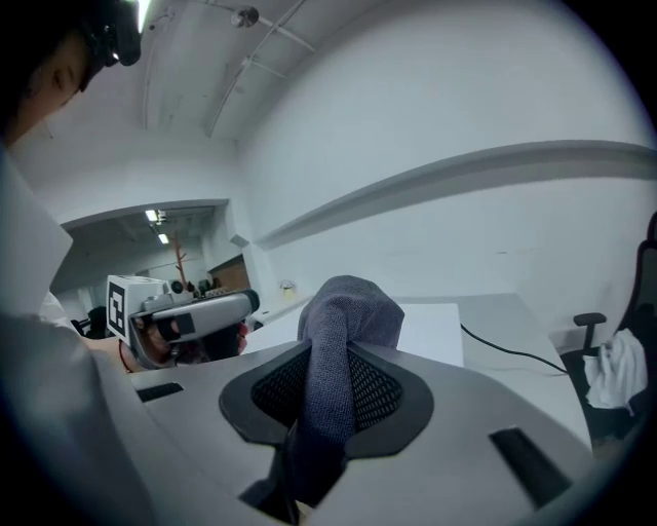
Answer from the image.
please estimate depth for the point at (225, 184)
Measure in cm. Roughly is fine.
Maybe 176cm.

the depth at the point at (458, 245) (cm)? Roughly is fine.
Depth: 71cm.

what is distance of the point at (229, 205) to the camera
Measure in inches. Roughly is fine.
That's 74in.

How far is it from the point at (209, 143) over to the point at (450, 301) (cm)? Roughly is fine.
Around 317cm, point to point.

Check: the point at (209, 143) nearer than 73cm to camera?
no

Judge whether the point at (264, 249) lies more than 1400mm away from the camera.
yes

